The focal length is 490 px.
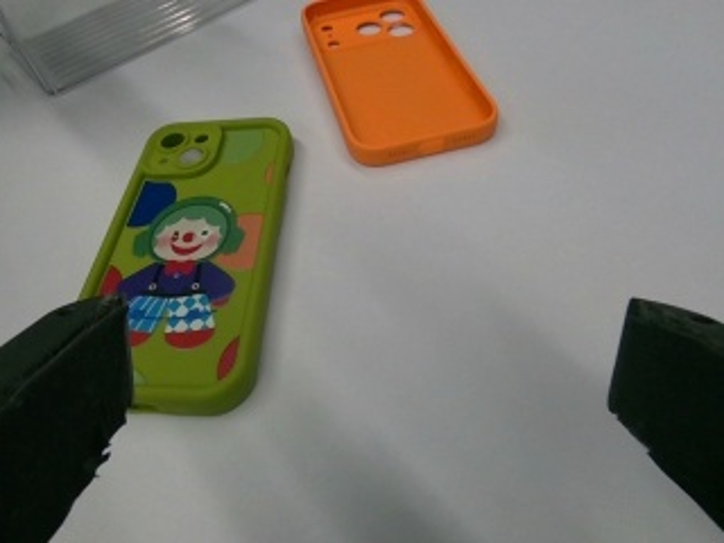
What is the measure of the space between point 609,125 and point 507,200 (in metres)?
0.07

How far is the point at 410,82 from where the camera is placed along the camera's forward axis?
0.28 meters

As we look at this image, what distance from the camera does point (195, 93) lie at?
11.42 inches

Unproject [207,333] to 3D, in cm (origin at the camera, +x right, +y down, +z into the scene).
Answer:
(-5.7, 2.3, 17.6)

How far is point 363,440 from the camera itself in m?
0.16

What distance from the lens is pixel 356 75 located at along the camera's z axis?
0.28 m

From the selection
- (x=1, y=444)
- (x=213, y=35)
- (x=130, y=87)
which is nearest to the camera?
(x=1, y=444)

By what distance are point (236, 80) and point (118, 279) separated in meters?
0.16

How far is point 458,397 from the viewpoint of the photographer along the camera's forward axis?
169 millimetres

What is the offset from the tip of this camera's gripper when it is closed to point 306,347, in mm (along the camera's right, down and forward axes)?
(-20, 22, 71)

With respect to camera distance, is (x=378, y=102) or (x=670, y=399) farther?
(x=378, y=102)

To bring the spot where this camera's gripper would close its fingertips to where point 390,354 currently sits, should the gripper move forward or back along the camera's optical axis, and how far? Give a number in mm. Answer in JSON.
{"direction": "forward", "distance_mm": 67}

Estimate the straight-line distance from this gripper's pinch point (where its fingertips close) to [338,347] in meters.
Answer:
0.07

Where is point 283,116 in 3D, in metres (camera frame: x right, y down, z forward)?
(-0.044, -0.086, 0.270)

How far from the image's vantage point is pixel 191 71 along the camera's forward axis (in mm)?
306

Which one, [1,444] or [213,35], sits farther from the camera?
[213,35]

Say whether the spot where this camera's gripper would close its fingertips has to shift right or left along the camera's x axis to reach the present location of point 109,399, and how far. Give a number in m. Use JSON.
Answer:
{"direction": "left", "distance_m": 0.039}

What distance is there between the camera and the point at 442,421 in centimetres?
16.4

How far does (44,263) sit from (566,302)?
22.6 centimetres

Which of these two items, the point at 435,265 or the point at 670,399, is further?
the point at 435,265

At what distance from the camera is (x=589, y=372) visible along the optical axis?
0.17 meters

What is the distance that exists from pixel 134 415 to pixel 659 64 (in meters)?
0.30

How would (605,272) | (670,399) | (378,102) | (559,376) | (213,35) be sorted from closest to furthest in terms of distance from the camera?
(670,399), (559,376), (605,272), (378,102), (213,35)

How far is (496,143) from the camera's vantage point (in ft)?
0.80

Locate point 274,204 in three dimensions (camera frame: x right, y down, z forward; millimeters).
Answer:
(-38, -29, 214)

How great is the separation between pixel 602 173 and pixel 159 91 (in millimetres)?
251

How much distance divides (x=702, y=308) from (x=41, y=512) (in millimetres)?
204
